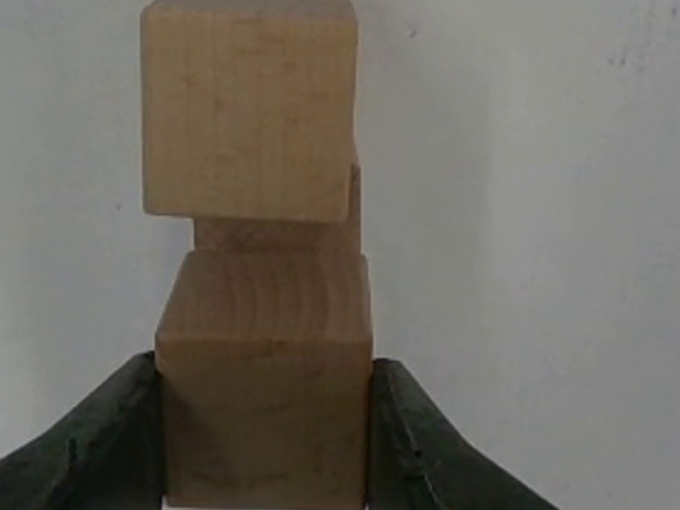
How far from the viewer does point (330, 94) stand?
0.441ft

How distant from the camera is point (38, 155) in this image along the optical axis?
271 mm

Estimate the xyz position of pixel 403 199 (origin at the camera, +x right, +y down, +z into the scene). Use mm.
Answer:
(18, -16, 281)

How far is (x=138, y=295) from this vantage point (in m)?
0.288

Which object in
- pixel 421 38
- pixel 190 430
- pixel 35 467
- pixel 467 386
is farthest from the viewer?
pixel 467 386

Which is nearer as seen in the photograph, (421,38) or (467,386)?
(421,38)

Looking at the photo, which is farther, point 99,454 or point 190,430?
point 190,430

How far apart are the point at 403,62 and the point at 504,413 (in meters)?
0.116

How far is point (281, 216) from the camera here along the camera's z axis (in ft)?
0.460

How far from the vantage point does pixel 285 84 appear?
0.133 meters

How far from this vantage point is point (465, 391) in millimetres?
304

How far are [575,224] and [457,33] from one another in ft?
0.219

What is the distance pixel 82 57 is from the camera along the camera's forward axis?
26.3 centimetres

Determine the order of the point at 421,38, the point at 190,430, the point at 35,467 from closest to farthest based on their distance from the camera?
the point at 35,467
the point at 190,430
the point at 421,38

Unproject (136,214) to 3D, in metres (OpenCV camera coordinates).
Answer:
(-0.060, -0.012, 0.279)

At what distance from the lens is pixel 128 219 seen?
0.916ft

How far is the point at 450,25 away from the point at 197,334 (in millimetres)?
159

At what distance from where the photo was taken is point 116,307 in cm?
28.9

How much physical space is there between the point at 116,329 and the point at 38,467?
0.199m

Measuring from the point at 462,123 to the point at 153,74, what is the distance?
15.5 cm

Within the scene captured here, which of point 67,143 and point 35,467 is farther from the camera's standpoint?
point 67,143

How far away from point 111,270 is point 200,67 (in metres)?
0.164

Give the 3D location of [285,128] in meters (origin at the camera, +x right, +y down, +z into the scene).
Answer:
(-0.008, -0.018, 0.135)
